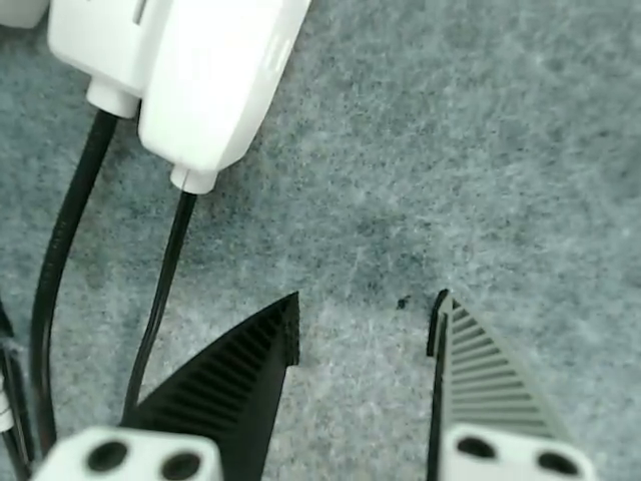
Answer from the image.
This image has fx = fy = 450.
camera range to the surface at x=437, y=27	10.7 cm.
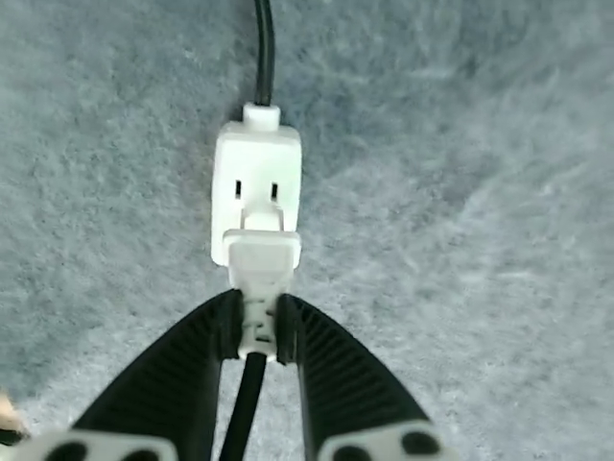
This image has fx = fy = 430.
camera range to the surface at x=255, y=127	14.3 cm.
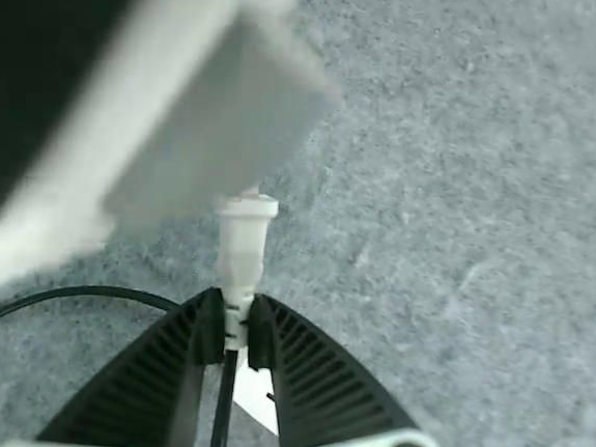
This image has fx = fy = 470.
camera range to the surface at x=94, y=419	8.2 cm.
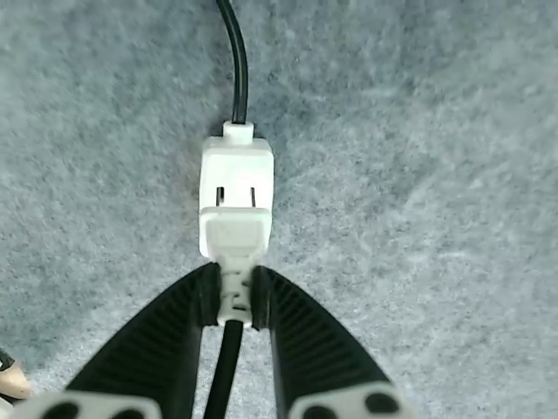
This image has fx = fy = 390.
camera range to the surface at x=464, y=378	26.4 cm.
